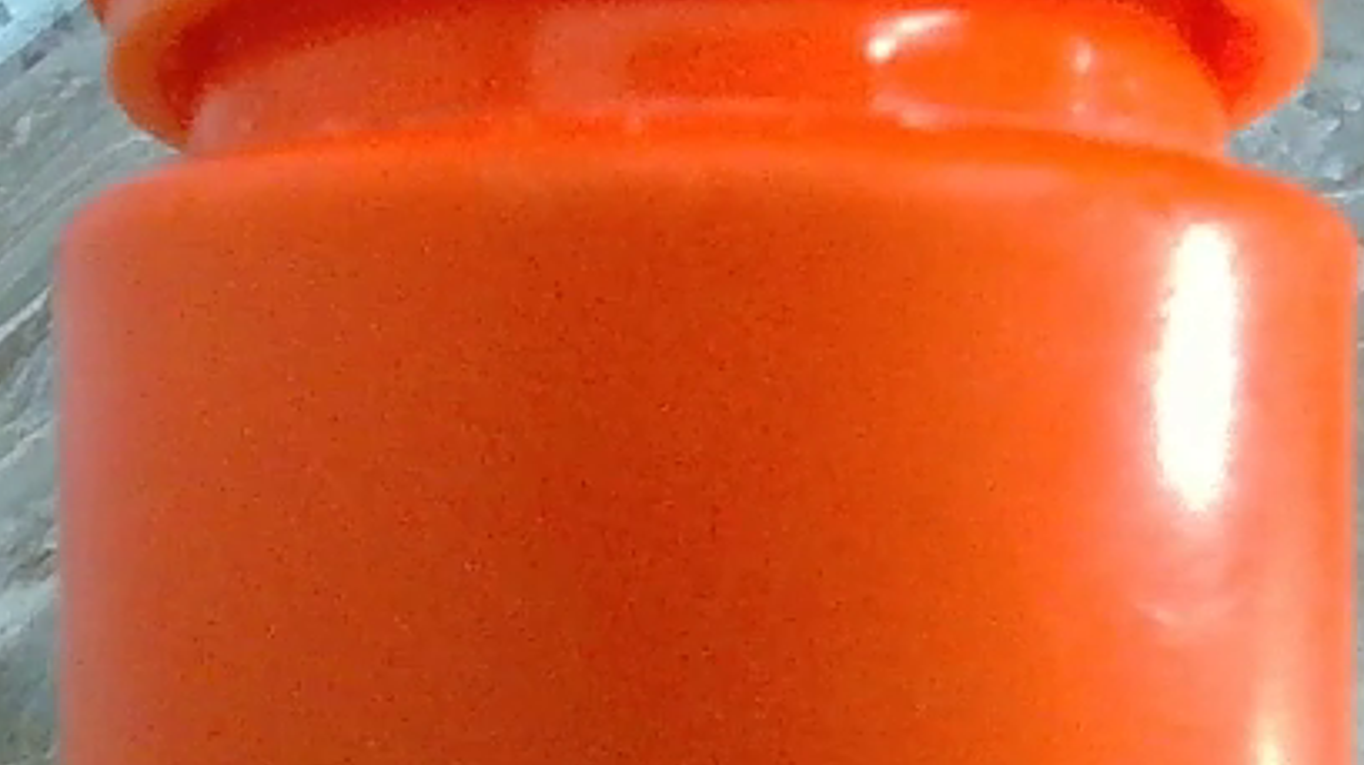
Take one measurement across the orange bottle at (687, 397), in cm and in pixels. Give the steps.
Physical size: about 5.3 cm
Endpoints: (61, 397), (1348, 397)
Size in pixels = 1348 - 61 = 1287 px
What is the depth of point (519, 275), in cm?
4.4
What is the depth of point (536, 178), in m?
0.044
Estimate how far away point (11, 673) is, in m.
0.357
